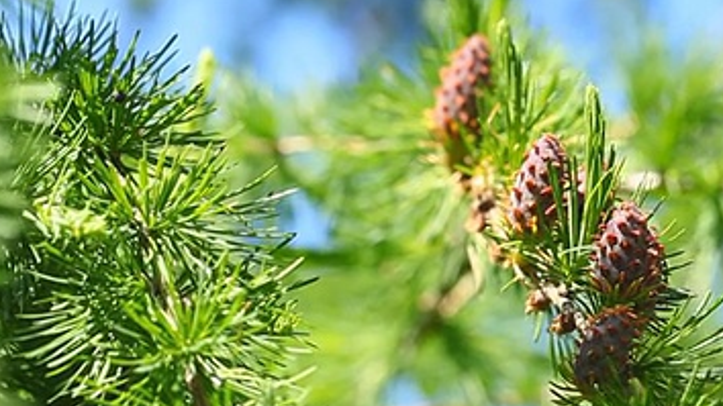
**Straight-line distance, the pine cone at [462, 98] to the cluster of pine cones at [538, 223]? (in inches) Format: JSON**
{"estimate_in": 3.0}

**How far does the cluster of pine cones at [538, 223] lie from the point of view of this shot? (in inches) Format: JSON**
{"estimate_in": 16.0}

**what depth is the pine cone at [462, 98] at
(in inches) Format: JSON**
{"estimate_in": 18.7}

**The spot at pixel [695, 209] or the spot at pixel [78, 282]: which one is nearer the camera? Format: JSON**
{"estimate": "spot at pixel [78, 282]"}

**what depth is the spot at pixel [550, 194] at
(in inches) Format: JSON**
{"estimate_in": 16.0}

**For this image, determine the depth of the spot at pixel [39, 111]. (in inches) Format: JSON**
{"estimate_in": 16.0}

